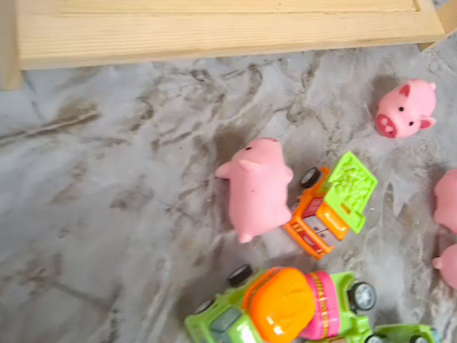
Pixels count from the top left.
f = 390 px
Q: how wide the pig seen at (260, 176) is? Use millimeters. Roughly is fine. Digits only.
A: 33
